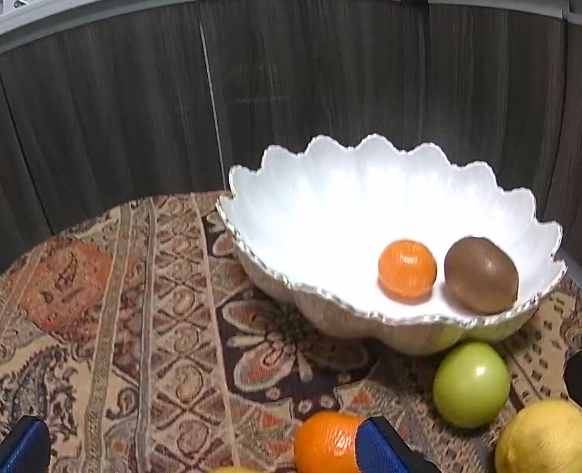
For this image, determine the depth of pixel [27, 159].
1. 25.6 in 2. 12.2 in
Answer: 1
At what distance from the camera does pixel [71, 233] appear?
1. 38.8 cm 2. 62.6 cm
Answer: 1
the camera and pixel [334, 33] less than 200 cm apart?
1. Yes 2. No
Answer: 1
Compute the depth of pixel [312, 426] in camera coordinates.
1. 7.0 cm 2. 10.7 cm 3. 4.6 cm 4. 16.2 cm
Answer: 4
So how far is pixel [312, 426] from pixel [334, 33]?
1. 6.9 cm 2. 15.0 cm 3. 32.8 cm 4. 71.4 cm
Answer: 4
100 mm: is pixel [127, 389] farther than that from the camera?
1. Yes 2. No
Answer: 1
